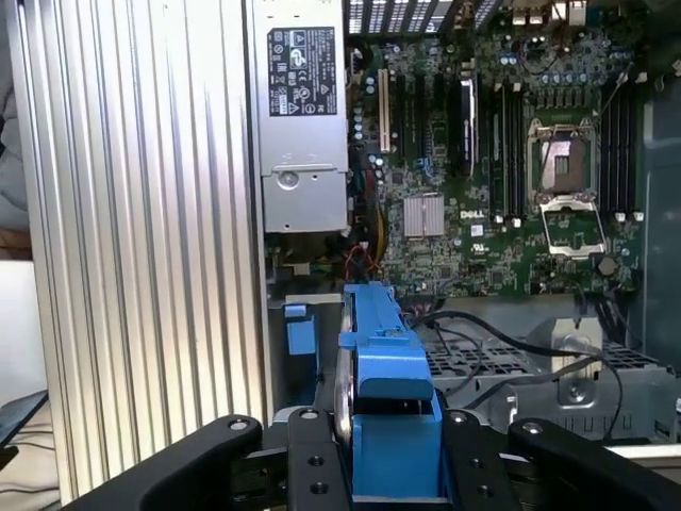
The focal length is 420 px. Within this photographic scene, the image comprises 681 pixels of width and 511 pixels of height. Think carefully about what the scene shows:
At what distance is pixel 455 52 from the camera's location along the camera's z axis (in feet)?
1.52

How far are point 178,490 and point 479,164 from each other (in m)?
0.46

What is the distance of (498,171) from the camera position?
0.47 metres

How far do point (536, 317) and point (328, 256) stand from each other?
269mm

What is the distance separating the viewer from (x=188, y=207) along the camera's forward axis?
498 millimetres

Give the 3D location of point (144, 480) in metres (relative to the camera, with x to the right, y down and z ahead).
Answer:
(-0.038, 0.043, 0.082)

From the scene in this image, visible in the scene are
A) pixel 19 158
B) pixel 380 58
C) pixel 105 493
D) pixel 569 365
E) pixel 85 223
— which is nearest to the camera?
pixel 105 493

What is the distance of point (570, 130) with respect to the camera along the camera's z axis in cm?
46.7

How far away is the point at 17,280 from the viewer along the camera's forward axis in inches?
22.18

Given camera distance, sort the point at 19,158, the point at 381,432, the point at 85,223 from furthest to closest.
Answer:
the point at 19,158 → the point at 85,223 → the point at 381,432

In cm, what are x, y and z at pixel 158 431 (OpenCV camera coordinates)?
(-22.6, 21.2, 52.0)

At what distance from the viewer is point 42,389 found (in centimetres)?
57.6

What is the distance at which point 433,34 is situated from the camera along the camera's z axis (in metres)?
0.46

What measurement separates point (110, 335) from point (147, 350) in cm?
5.0

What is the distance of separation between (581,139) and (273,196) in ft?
1.19

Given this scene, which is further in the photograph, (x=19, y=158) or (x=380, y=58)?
(x=19, y=158)

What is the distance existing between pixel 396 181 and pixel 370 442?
0.40 metres

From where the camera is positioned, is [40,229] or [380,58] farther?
[40,229]

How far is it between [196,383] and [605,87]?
23.21 inches

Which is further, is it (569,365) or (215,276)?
(215,276)

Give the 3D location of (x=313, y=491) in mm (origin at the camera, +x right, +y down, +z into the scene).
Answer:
(-5, 44, 80)

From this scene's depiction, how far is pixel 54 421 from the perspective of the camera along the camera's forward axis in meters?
0.52

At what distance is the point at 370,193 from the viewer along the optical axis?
405mm
